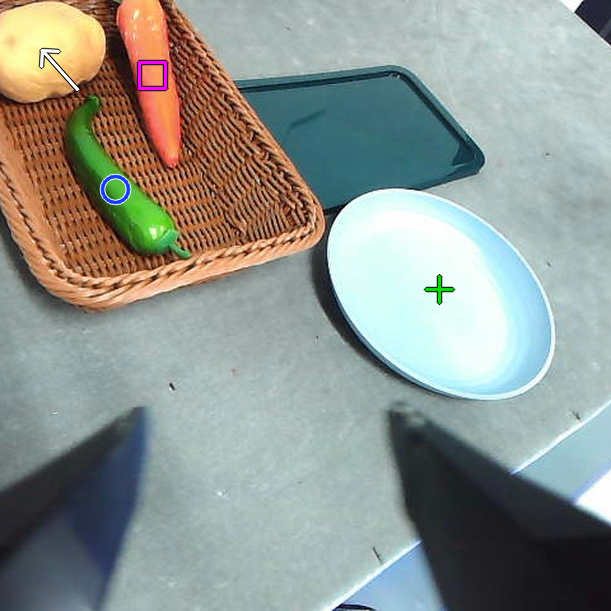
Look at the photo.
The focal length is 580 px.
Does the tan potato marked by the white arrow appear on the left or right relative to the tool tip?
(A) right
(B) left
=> B
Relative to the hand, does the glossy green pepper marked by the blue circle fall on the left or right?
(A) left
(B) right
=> A
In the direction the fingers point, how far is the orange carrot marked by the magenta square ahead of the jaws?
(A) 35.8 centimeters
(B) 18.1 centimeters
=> A
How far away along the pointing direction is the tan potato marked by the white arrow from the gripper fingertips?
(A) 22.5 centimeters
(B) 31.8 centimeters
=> B
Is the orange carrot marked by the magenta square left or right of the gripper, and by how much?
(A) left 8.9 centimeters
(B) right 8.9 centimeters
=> A
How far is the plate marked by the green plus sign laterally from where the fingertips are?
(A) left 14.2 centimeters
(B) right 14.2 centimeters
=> B
